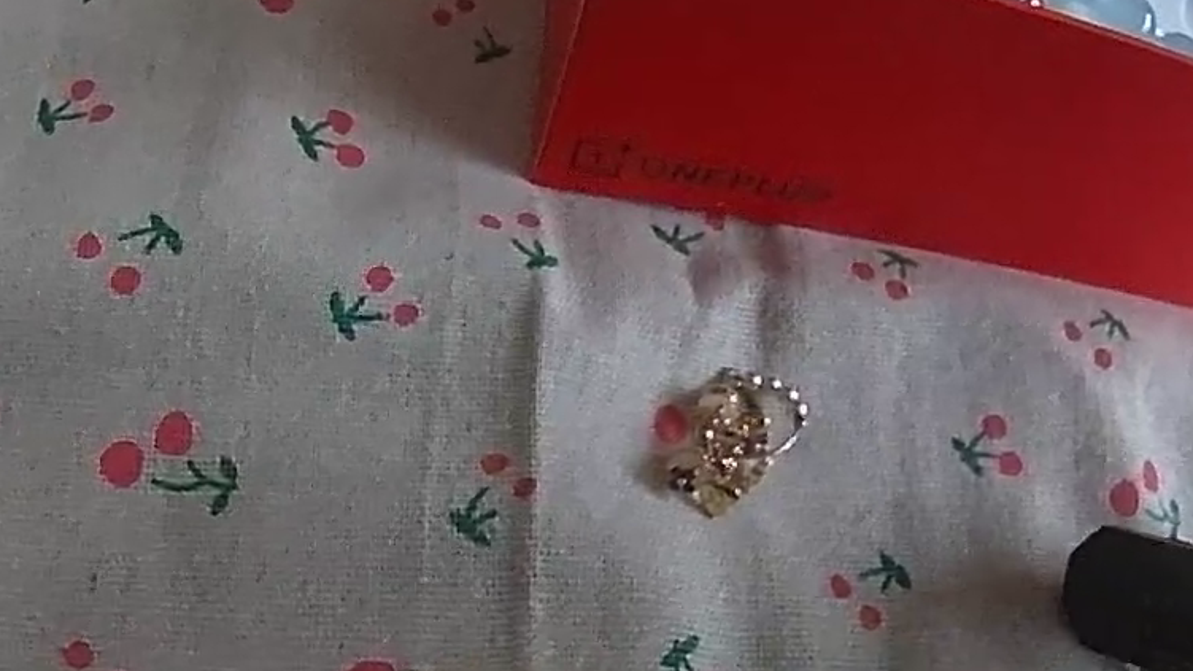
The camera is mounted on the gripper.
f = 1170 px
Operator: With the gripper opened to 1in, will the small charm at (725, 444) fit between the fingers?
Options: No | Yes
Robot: Yes
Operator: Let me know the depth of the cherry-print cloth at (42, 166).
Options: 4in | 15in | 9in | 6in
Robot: 6in
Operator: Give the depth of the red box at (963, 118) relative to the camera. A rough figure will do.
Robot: 6in.
